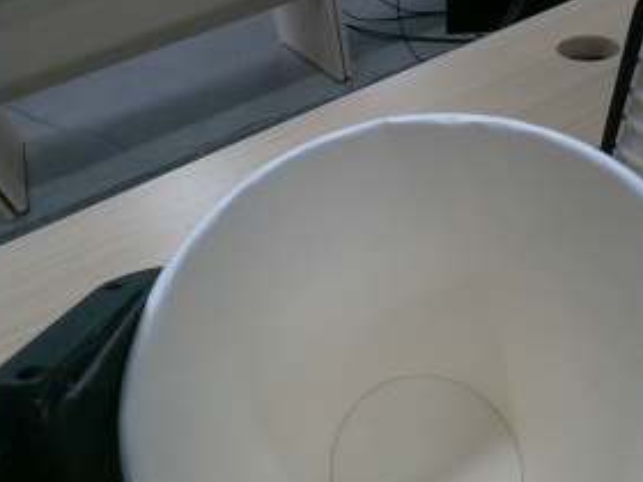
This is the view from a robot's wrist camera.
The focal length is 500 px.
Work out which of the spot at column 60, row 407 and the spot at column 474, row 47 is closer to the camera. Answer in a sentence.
Of the spot at column 60, row 407 and the spot at column 474, row 47, the camera is closer to the spot at column 60, row 407.
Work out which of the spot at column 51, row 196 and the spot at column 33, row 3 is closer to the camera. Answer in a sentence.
Of the spot at column 51, row 196 and the spot at column 33, row 3, the camera is closer to the spot at column 33, row 3.
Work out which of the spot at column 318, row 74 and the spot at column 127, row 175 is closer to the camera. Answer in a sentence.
Of the spot at column 318, row 74 and the spot at column 127, row 175, the camera is closer to the spot at column 127, row 175.
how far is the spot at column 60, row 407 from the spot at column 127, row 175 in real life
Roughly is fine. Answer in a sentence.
The Euclidean distance from the spot at column 127, row 175 to the spot at column 60, row 407 measures 1.5 m.
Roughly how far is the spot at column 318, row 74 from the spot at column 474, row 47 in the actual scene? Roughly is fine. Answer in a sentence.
The spot at column 474, row 47 lies at a distance from the spot at column 318, row 74 of about 1.4 m.
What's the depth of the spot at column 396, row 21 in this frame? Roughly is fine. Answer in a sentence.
The camera sees the spot at column 396, row 21 at a depth of 1.8 m.
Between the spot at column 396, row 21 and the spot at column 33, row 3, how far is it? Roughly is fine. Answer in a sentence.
The spot at column 33, row 3 and the spot at column 396, row 21 sit about 1.2 m from each other.
